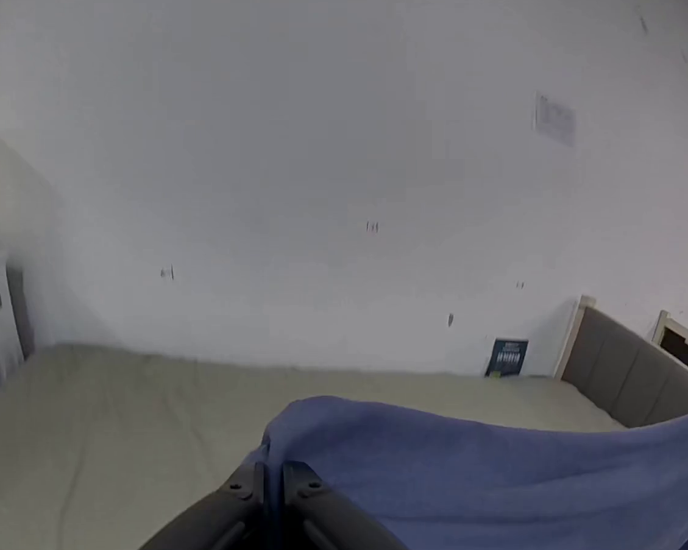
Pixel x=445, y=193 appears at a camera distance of 110.4 centimetres.
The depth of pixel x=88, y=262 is 97.1 centimetres.
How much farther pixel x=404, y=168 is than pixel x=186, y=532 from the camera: 101.0 centimetres.
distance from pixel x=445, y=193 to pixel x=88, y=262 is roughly 122.9 centimetres
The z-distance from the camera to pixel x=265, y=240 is 105.5 centimetres.
